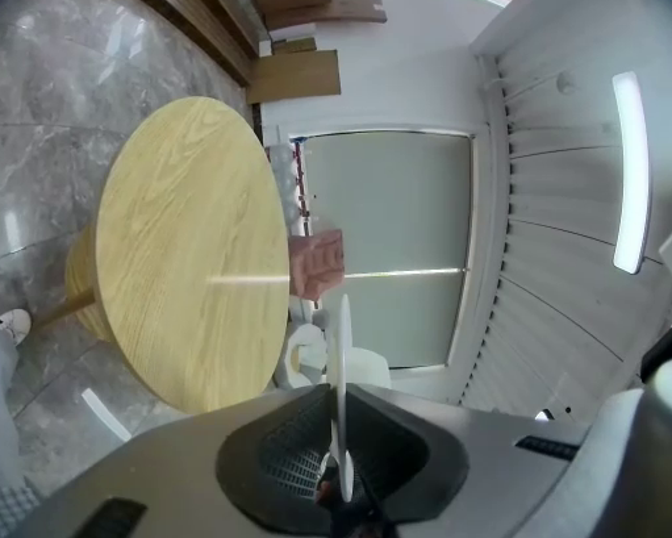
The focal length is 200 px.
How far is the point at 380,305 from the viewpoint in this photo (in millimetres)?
2447

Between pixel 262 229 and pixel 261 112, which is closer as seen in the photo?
pixel 262 229

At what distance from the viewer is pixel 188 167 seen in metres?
0.20

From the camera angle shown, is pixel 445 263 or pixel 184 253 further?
pixel 445 263

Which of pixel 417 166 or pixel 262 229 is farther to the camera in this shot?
pixel 417 166

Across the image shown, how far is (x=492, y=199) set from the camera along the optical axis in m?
1.82

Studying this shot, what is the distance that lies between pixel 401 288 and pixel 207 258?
2362mm

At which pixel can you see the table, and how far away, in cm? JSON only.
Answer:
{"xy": [190, 254], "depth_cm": 20.8}

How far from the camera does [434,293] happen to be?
2.37 m

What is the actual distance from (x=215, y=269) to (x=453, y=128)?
2.57m

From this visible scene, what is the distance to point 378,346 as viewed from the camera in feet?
8.60

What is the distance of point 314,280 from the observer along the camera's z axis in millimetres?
2000

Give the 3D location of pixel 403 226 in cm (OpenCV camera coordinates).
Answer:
(75.6, -48.6, 218.2)

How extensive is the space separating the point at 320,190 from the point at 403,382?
2874 mm

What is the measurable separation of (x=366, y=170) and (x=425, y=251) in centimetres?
114.5

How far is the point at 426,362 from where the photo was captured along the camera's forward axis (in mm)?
2661

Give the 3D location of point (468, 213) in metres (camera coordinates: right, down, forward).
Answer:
(1.578, -0.689, 2.099)

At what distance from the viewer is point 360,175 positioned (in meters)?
2.05

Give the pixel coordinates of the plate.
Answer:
(342, 372)
